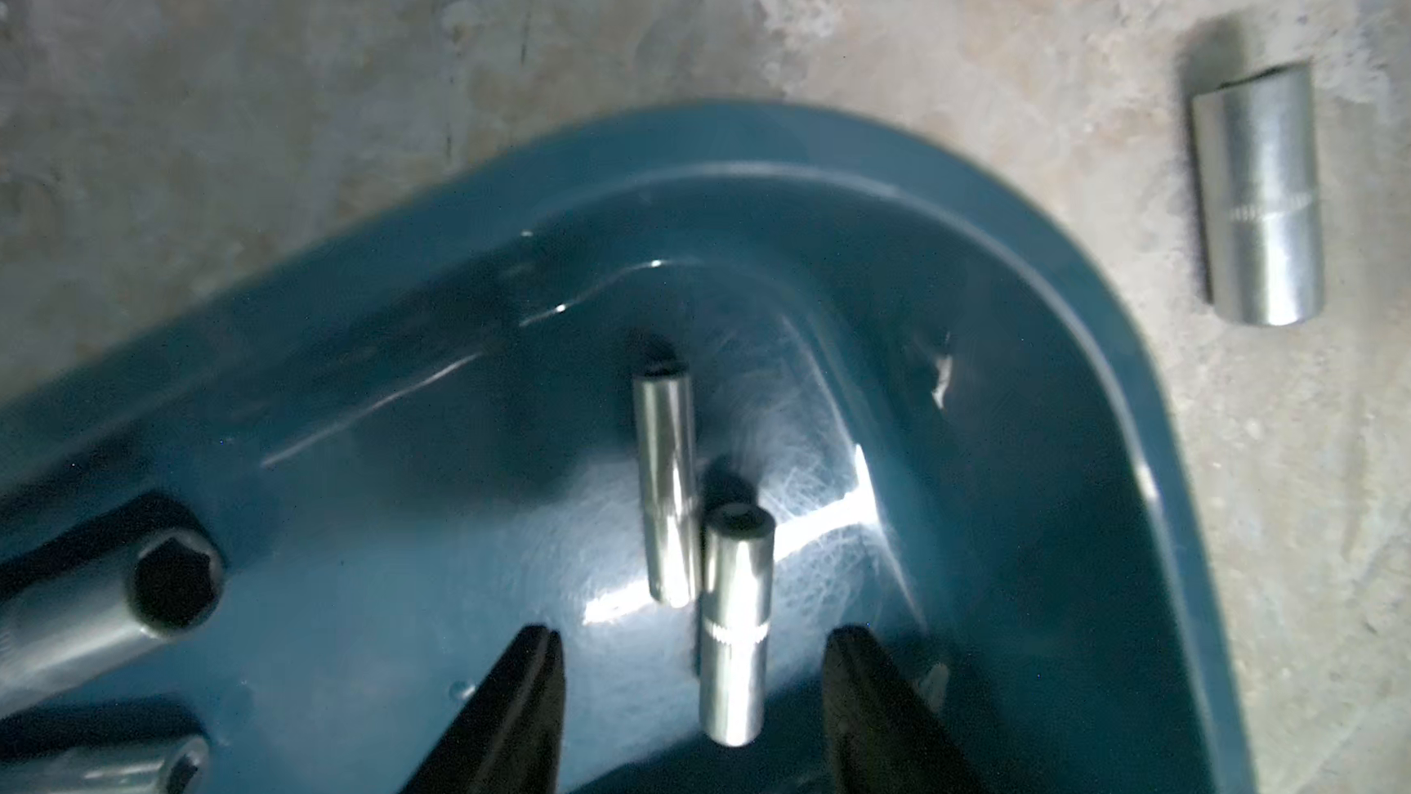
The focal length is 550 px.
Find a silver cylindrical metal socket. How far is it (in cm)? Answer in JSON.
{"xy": [738, 526], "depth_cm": 11.9}
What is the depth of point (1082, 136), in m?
0.118
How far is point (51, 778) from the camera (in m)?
0.114
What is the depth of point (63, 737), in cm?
12.3
